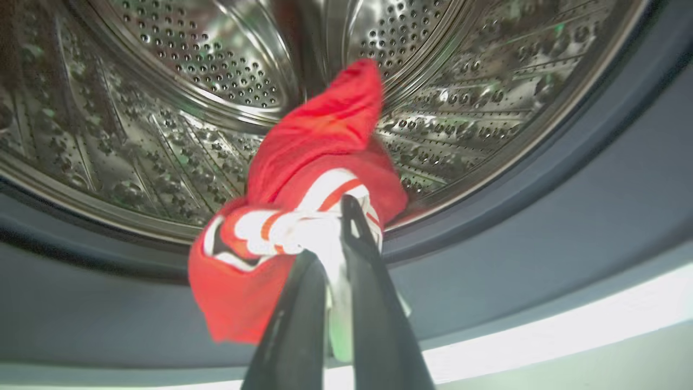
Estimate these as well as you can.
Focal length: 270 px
Q: Along the viewing direction, how far away is the surface at (129, 269)? [m] Just the number.
A: 0.155
Q: Determine the distance from the surface at (543, 291) to the surface at (481, 356). [m] Just the number.
A: 0.115
Q: Which is the more faraway one, the surface at (570, 230) or the surface at (546, 340)?
A: surface at (546, 340)
Q: Is the surface at (101, 312) more distant from the camera than 0.31m?
A: no
Q: Farther one, the surface at (481, 356) or the surface at (61, 259)?
A: surface at (481, 356)
